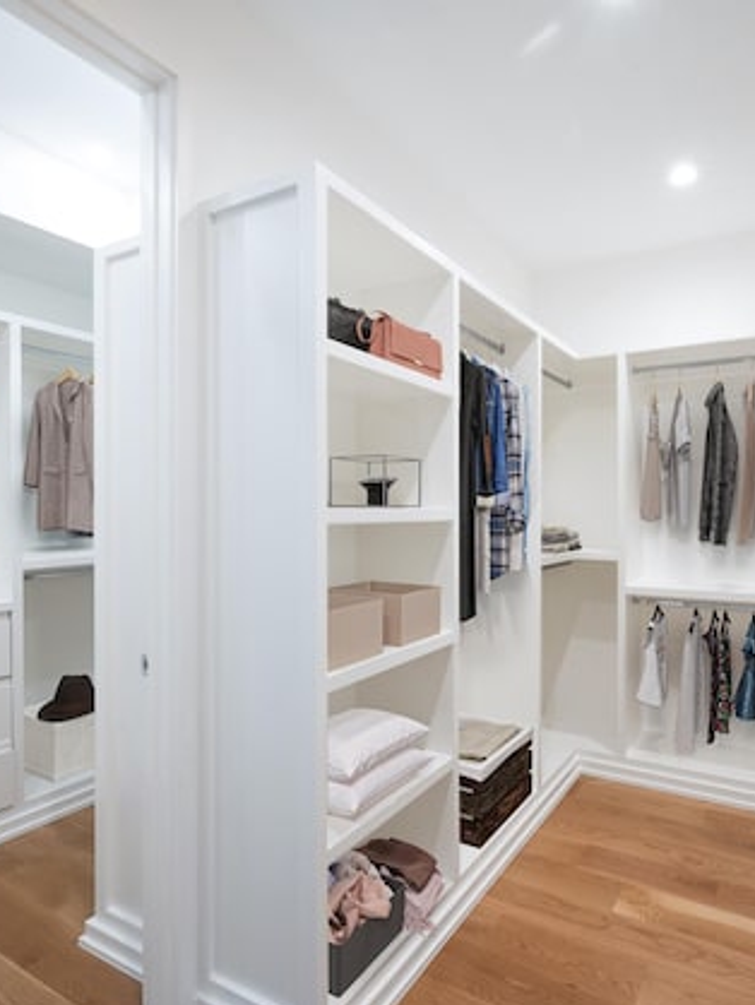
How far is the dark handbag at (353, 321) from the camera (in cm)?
153.8
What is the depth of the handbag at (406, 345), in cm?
167.7
